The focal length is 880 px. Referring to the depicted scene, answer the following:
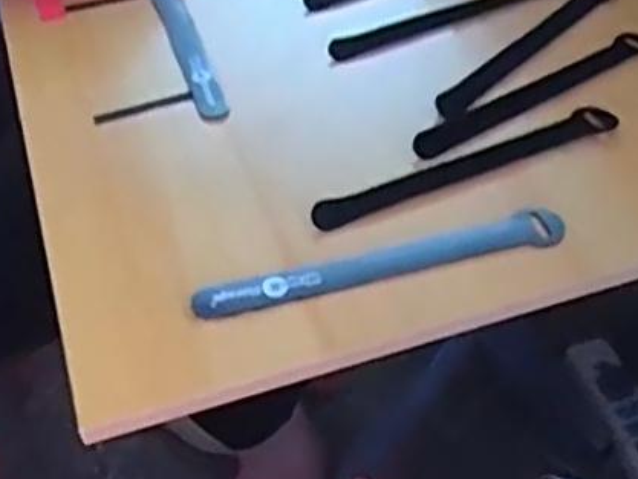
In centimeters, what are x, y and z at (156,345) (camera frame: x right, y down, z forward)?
(-7.9, 5.1, 42.6)

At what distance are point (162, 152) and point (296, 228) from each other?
0.112m

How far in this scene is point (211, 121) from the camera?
57.0 cm

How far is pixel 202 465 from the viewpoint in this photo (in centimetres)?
97.2

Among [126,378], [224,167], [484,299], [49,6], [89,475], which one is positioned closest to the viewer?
[126,378]

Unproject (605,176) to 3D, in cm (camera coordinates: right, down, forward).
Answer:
(16.7, -3.7, 52.2)

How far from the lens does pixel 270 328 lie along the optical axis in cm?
44.0

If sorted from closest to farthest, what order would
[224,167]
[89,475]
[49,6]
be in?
[224,167], [49,6], [89,475]

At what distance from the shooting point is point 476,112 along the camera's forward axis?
571 millimetres

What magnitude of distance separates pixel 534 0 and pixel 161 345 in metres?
0.427

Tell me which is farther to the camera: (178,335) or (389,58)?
(389,58)

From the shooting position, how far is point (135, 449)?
96.7 cm

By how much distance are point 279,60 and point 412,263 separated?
0.713 feet

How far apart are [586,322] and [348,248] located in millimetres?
745

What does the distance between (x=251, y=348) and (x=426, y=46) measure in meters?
0.298

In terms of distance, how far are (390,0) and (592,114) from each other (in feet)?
0.640

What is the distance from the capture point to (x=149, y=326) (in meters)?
0.434

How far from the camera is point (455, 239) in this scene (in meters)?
0.487

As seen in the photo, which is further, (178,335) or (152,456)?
(152,456)

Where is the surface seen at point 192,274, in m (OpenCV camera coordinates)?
(-0.067, 0.019, 0.462)

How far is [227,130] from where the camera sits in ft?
1.849

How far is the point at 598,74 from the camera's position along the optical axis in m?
0.608

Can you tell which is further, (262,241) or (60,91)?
(60,91)
